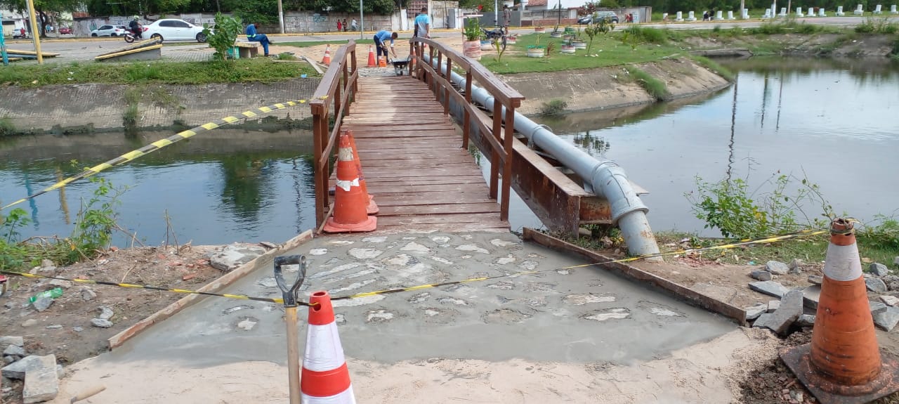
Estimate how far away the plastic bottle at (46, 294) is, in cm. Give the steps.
Edges: (29, 300), (63, 290)
Real size ≈ 24.5 cm
Size in the image = √((63 - 29)² + (300 - 290)²) = 35 px
Focal length ≈ 660 px
Distance from the camera = focal length × real size / size in the image = 660 × 24.5 / 35 = 462.0 cm
